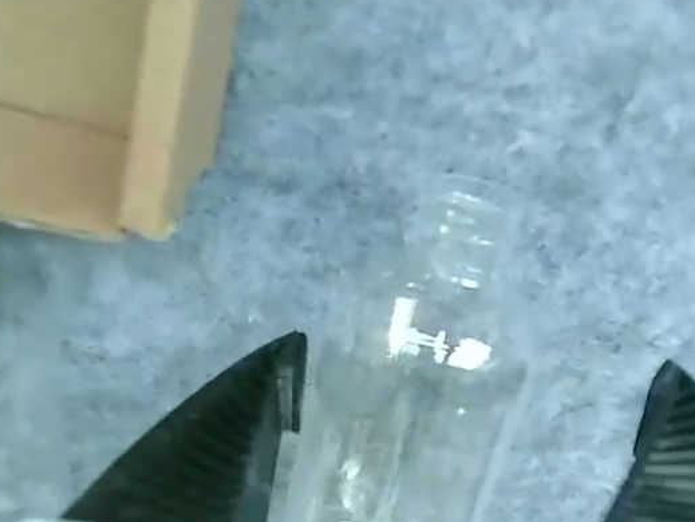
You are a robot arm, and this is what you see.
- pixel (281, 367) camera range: 113 mm
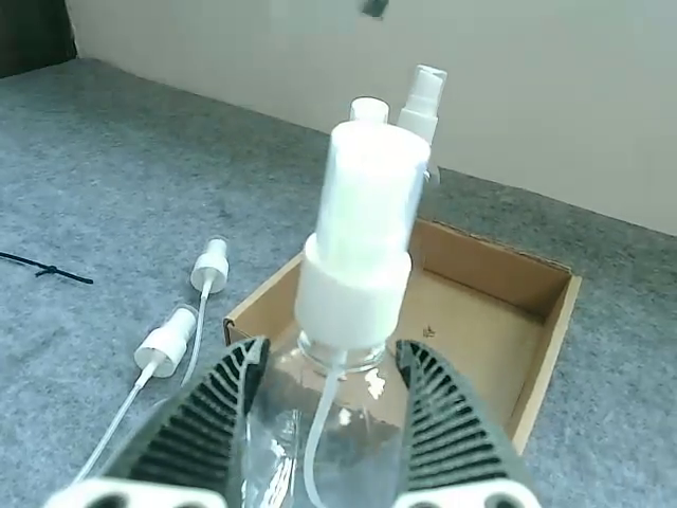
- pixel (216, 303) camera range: 312 mm
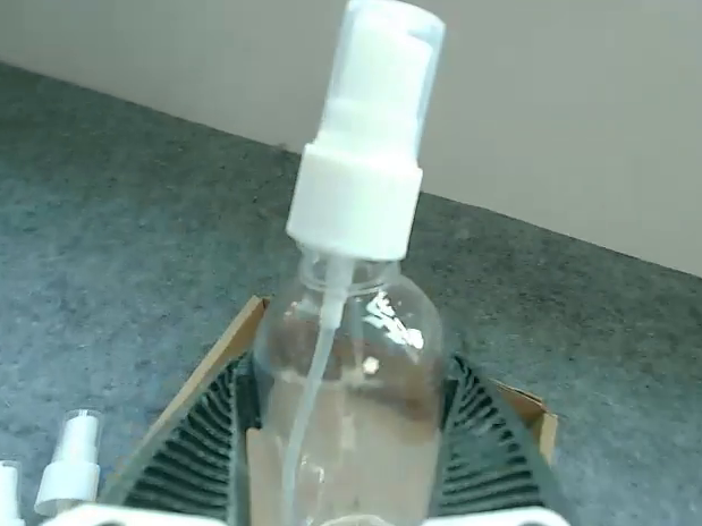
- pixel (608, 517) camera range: 232 mm
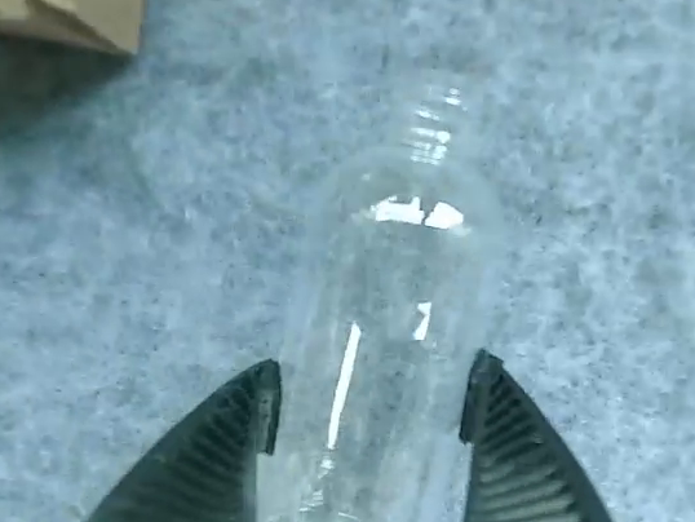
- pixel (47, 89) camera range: 135 mm
